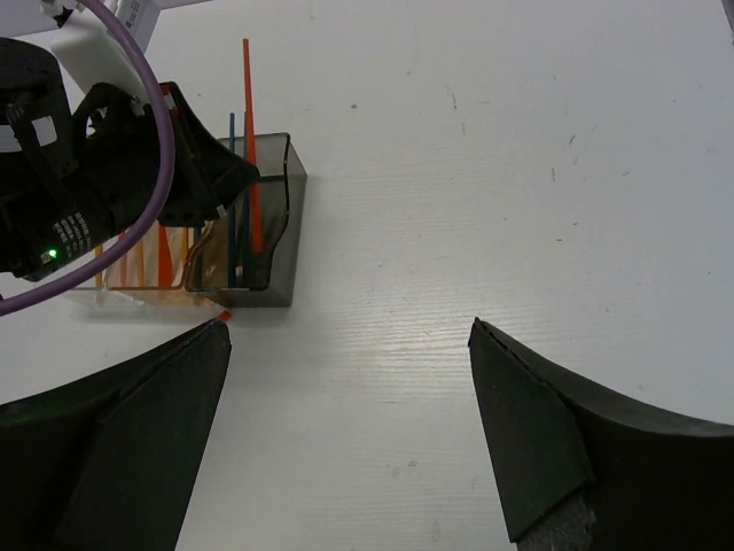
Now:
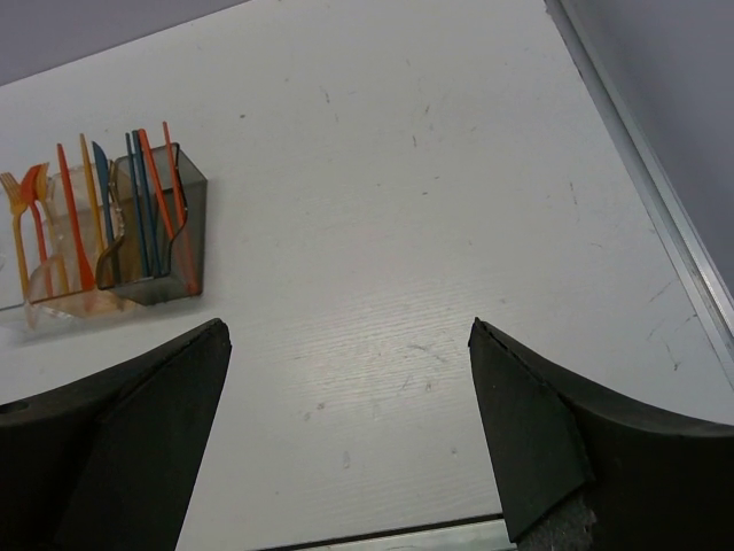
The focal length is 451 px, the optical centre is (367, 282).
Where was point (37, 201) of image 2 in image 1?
hidden
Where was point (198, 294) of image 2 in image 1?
[287, 306]
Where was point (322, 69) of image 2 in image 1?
[452, 68]
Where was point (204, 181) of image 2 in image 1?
[304, 176]
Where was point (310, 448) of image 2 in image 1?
[394, 509]
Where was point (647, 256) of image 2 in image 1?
out of view
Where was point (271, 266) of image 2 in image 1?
[370, 290]
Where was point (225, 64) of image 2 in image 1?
[339, 42]
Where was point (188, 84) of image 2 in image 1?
[295, 58]
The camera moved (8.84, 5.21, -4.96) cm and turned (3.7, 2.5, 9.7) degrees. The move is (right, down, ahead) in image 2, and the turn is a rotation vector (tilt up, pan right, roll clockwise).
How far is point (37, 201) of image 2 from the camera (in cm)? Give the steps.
Match in image 1: hidden, so can't triangulate
Depth ≈ 51.3 cm
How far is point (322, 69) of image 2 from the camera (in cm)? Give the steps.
Match in image 1: (452, 68)
Lens distortion: small
Corrected for the turn = (452, 68) rotated by (-3.7, -2.5, -9.7) degrees = (396, 94)
Disparity in x = 396 − 322 = 74 px
Pixels from centre = 396 − 367 = 29 px
Depth = (focal length × move right − pixels from centre × move ahead) / disparity = (451 × 8.84 − 29 × (-4.96)) / 74 = (3986.84 − (-143.84)) / 74 = 4130.68 / 74 = 55.8 cm
